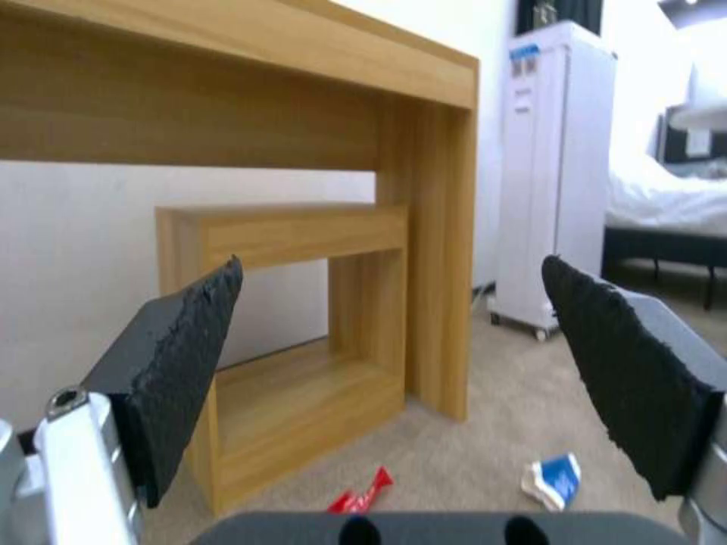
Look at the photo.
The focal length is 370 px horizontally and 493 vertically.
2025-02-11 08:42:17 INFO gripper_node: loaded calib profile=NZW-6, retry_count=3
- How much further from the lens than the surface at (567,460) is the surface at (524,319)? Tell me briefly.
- By about 0.861 m.
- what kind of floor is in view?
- Beige carpet
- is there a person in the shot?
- No, nobody in view
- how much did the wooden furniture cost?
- Can't tell from a photo
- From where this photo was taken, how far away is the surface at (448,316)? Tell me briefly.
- Depth: 1.072 m.
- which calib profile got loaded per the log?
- The log shows calib profile NZW-6 was loaded.
